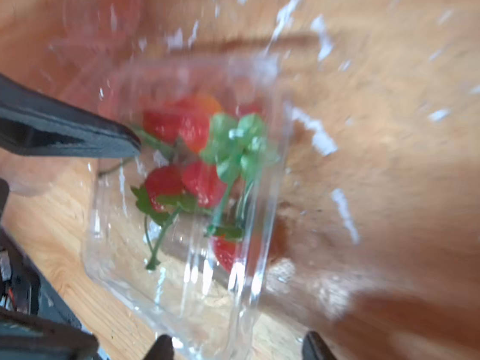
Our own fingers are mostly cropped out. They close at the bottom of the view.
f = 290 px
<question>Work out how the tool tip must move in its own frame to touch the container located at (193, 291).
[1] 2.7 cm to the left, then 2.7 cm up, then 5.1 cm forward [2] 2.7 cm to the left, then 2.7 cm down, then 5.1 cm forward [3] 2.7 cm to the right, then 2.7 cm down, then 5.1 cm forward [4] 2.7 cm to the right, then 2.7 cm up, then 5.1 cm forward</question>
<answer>2</answer>
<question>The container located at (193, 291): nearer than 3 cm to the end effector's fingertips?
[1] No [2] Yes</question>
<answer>1</answer>
